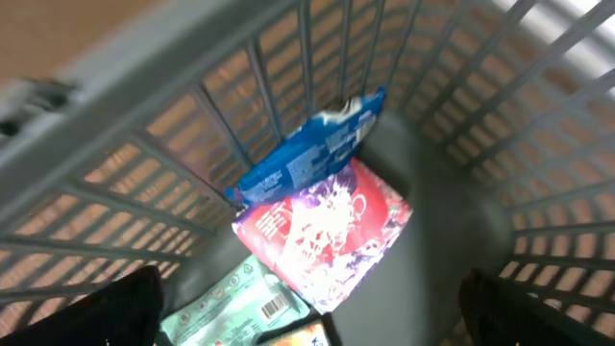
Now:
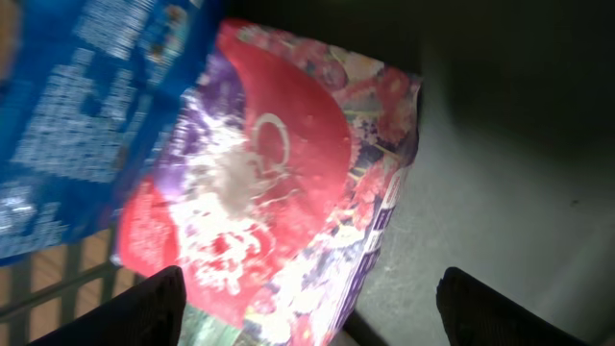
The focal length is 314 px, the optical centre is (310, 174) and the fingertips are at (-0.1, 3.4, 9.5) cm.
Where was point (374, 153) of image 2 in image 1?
[392, 224]
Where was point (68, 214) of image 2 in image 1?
[279, 191]
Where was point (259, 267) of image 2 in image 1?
[330, 252]
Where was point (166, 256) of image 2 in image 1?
[278, 233]
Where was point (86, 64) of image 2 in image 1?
[323, 150]
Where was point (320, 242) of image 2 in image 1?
[360, 250]
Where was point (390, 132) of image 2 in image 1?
[400, 219]
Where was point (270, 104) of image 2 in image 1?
[363, 191]
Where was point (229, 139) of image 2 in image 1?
[345, 196]
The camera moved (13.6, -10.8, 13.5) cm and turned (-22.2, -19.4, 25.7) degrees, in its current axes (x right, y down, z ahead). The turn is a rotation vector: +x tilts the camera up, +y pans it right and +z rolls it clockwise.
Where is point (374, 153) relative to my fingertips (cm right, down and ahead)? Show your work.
In image 1: (392, 224)
Lens distortion: small
Corrected for the turn = (392, 224) rotated by (22.2, 19.4, -25.7) degrees = (513, 23)
Parallax in x = 513 - 374 = 139 px
Pixels from centre = 513 - 310 = 203 px
Depth = (focal length × move right - pixels from centre × move ahead) / parallax = (314 × 13.6 - 203 × 13.5) / 139 = (4270.4 - 2740.5) / 139 = 1529.9 / 139 = 11.0 cm
Right of the camera = (x - centre x) × depth / focal length = (374 - 310) × 11.0 / 314 = 2.2 cm
Down from the camera = (y - centre y) × depth / focal length = (153 - 174) × 11.0 / 314 = -0.7 cm
Offset = (right, down, depth) - fingertips = (2.2, -0.7, 11.0) - (-0.1, 3.4, 9.5) = (2.3, -4.1, 1.5) cm
Between the fingers? no
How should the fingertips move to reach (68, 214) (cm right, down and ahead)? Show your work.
In image 1: (279, 191)
Lens distortion: small
Corrected for the turn = (279, 191) rotated by (22.2, 19.4, -25.7) degrees = (368, 55)
Parallax in x = 368 - 68 = 300 px
Pixels from centre = 368 - 310 = 58 px
Depth = (focal length × move right - pixels from centre × move ahead) / parallax = (314 × 13.6 - 58 × 13.5) / 300 = (4270.4 - 783) / 300 = 3487.4 / 300 = 11.6 cm
Right of the camera ≈ -9.1 cm
Down from the camera ≈ 1.5 cm
Offset = (right, down, depth) - fingertips = (-9.1, 1.5, 11.6) - (-0.1, 3.4, 9.5) = (-9.0, -1.9, 2.1) cm
Between the fingers? no
